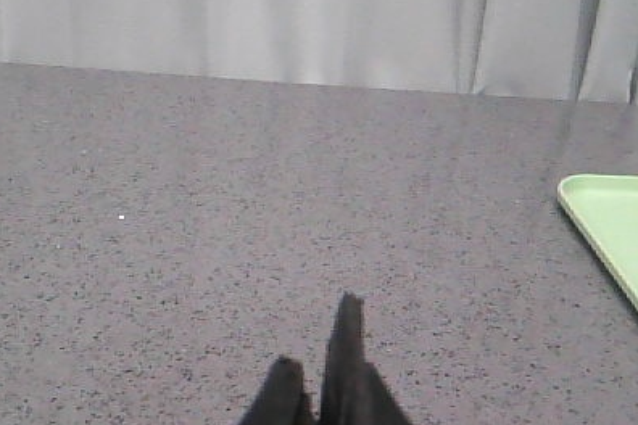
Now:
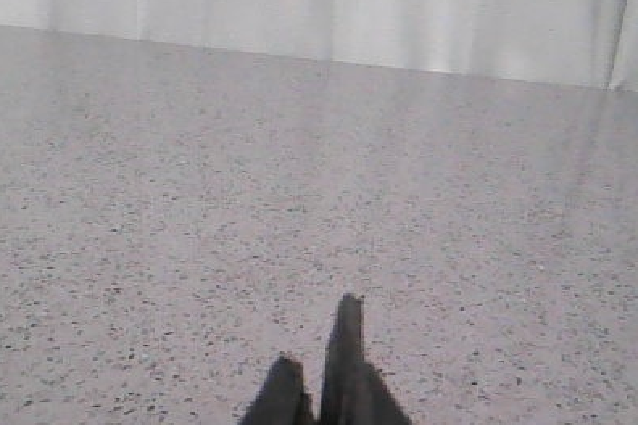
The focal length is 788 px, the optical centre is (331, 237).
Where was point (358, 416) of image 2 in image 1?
on the gripper
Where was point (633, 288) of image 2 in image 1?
[466, 367]
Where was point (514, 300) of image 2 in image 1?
hidden
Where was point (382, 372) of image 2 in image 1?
out of view
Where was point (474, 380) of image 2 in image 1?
out of view
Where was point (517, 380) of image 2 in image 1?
out of view
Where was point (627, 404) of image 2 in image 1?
out of view
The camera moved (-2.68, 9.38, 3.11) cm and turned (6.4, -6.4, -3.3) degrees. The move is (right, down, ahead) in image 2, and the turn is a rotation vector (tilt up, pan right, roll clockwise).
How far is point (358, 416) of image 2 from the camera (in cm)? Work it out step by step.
In image 1: it moves with the camera, so can't triangulate
Depth by eye ≈ 9.8 cm
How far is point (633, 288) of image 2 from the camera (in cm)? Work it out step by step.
In image 1: (466, 367)
Lens distortion: small
Without the rotation = (466, 367) rotated by (-6.4, 6.4, 3.3) degrees = (553, 475)
Disparity in y = 475 - 288 = 187 px
Pixels from centre = 475 - 237 = 238 px
Depth = (focal length · move down - pixels from centre · move ahead) / disparity = (788 · 9.38 - 238 · 3.11) / 187 = (7391.44 - 740.18) / 187 = 6651.26 / 187 = 35.6 cm
